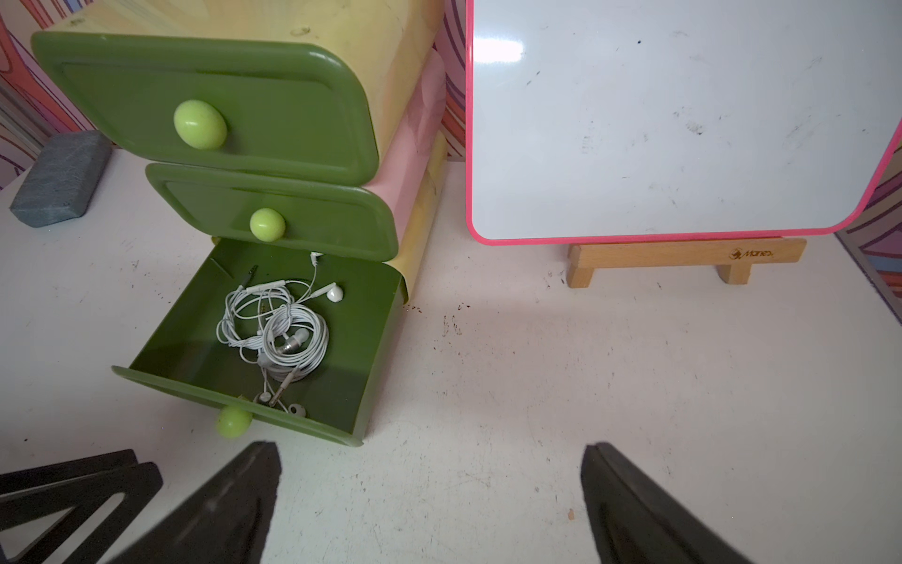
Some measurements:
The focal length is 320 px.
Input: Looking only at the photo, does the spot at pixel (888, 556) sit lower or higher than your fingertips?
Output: lower
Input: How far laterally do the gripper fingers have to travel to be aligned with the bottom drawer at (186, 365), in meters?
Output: left by 0.237
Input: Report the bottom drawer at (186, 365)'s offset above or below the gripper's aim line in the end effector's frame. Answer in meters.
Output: down by 0.112
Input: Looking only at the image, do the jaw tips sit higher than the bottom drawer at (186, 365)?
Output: no
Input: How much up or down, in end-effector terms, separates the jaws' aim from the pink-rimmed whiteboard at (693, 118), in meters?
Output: up by 0.084
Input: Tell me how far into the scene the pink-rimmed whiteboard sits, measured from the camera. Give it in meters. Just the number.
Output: 0.256
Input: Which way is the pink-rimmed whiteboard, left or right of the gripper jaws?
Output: right
